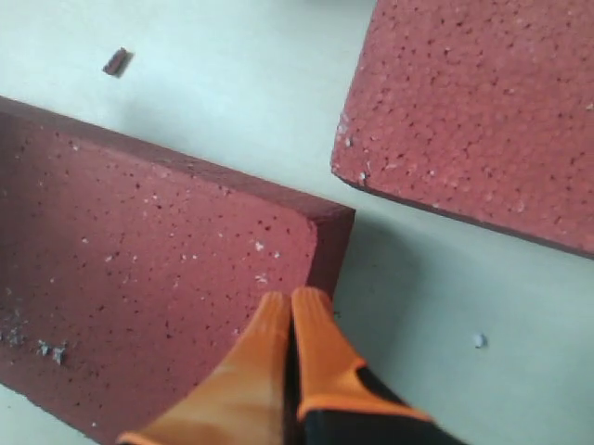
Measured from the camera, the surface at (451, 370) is 199 mm away.
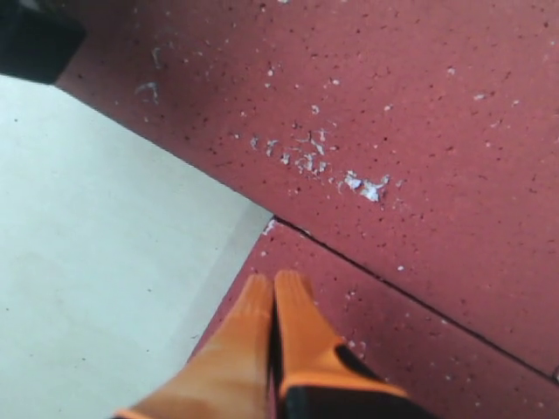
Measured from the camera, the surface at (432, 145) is 162 mm away.
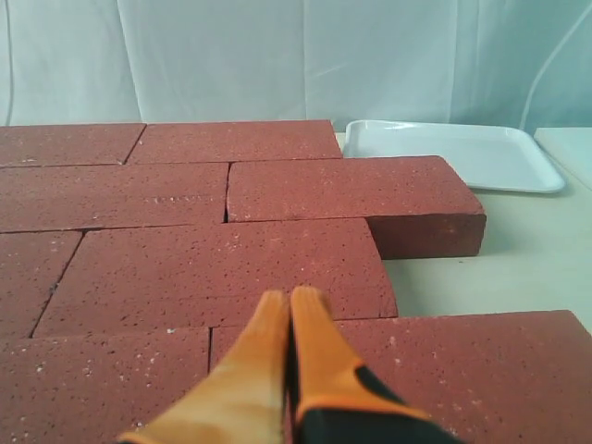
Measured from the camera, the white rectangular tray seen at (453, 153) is 633 mm away.
